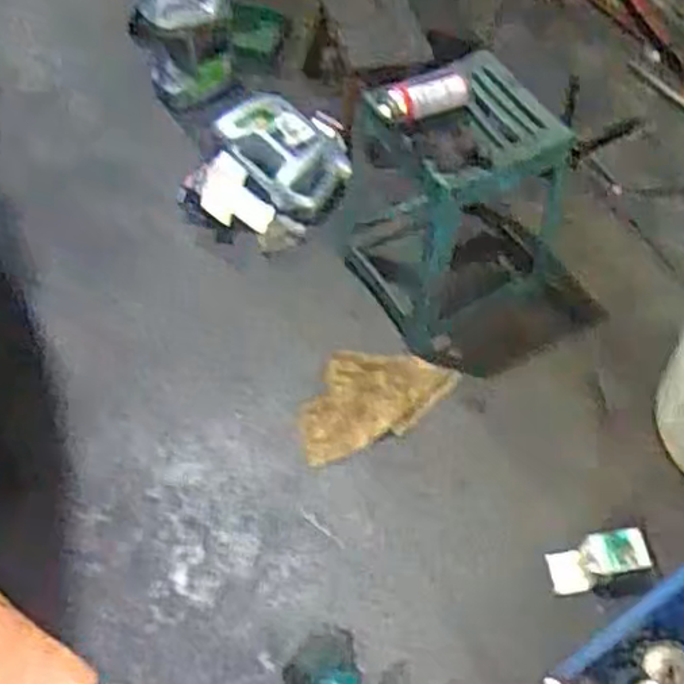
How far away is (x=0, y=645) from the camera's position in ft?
1.589

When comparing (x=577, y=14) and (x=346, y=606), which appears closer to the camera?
(x=346, y=606)

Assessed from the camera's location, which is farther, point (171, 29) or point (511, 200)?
point (171, 29)

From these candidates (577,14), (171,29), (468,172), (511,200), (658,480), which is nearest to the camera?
(468,172)

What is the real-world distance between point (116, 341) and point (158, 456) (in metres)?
0.317

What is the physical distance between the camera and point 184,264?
2.019 meters

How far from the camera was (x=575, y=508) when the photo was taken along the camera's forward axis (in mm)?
1622

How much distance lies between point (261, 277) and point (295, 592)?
0.751 m

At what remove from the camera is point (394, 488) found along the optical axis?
1.661m

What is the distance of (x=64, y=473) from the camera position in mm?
1681

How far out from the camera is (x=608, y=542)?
1.506m

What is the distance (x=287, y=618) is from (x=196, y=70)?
1.283 m

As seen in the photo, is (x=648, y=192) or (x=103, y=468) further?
(x=648, y=192)

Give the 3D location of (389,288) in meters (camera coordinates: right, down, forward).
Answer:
(0.107, -0.116, 1.886)

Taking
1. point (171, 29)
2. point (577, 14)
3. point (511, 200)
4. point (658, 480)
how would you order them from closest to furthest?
point (658, 480)
point (511, 200)
point (171, 29)
point (577, 14)

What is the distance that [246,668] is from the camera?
1.453 m

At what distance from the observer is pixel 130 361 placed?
1.859 meters

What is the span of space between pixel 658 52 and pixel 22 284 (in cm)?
171.8

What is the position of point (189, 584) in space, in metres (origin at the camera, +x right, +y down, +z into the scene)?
(-0.253, 0.414, 1.548)

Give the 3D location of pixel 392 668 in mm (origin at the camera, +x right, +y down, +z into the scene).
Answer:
(88, 545, 1466)

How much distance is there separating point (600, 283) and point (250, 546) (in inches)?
37.48

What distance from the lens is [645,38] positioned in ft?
7.584

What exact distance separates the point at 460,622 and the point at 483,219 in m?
0.872
